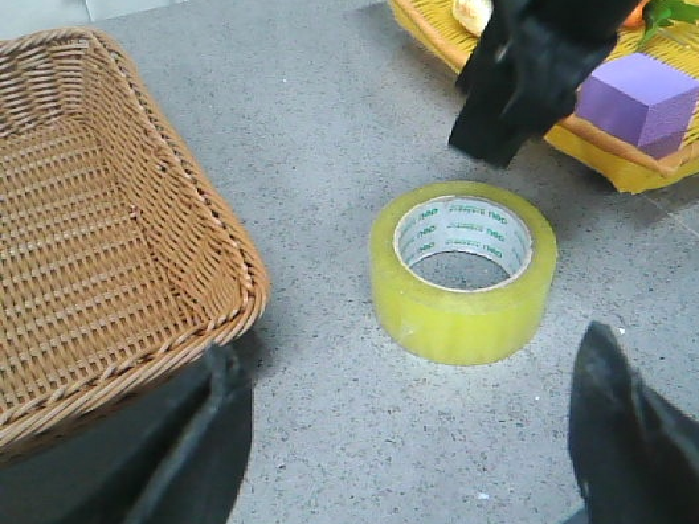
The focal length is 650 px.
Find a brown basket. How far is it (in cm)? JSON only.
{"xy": [130, 269], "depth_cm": 40.1}
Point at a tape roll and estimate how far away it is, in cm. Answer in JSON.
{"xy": [442, 323], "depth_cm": 35.0}
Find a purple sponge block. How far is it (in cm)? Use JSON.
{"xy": [637, 98], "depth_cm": 43.8}
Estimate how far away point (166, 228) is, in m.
0.403
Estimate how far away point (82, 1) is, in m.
0.631
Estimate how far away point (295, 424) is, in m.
0.346
